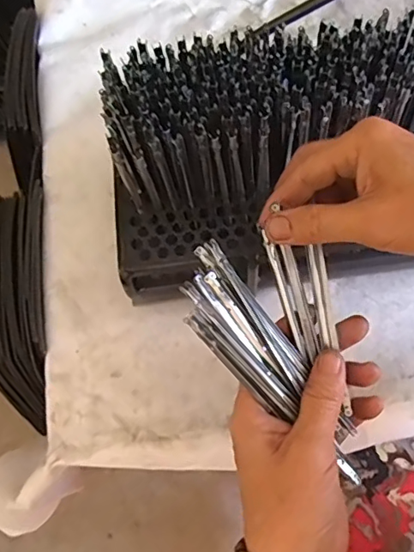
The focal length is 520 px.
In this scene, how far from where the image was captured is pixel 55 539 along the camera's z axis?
918mm

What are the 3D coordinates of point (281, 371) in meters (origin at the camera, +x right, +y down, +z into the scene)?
(0.043, 0.054, 0.295)

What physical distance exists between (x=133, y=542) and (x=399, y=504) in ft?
2.121

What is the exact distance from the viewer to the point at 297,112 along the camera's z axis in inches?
11.84

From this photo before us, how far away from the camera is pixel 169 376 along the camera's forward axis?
0.400 m

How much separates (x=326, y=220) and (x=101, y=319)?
0.725 feet

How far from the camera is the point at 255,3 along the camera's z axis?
1.748 ft

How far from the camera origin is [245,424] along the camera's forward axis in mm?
282

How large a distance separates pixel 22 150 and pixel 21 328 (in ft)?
0.593

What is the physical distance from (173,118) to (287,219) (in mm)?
93

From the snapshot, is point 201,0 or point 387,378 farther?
point 201,0

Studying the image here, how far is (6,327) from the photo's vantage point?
420mm

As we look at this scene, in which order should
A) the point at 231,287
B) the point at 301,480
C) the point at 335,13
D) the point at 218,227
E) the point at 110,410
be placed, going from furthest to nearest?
the point at 335,13
the point at 110,410
the point at 218,227
the point at 231,287
the point at 301,480

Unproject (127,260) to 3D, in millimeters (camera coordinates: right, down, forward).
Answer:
(-53, -11, 352)

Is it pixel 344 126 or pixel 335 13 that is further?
pixel 335 13

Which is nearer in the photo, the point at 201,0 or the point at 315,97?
the point at 315,97

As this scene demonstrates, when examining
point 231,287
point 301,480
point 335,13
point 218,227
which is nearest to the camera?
point 301,480

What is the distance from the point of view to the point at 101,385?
40.0cm

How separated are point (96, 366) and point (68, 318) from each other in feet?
0.154

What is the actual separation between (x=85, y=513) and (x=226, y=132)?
32.41 inches

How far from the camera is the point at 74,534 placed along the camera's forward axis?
918 millimetres

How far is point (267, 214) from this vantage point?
0.974 ft

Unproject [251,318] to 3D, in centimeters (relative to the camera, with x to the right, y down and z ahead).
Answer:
(2.6, 2.4, 29.7)
